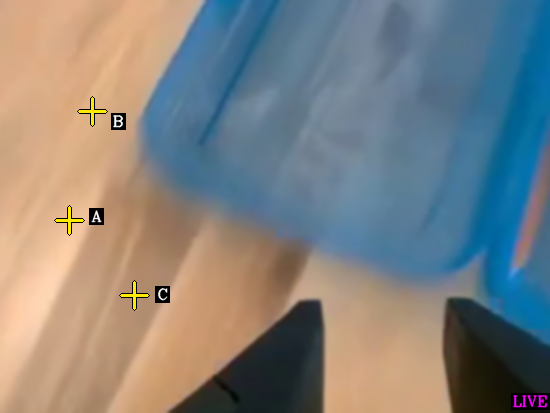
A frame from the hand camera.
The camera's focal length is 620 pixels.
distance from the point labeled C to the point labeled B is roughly 7.8 centimeters
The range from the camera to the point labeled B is 25.9 centimeters.
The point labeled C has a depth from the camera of 23.9 centimeters.
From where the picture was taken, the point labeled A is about 24.5 centimeters away.
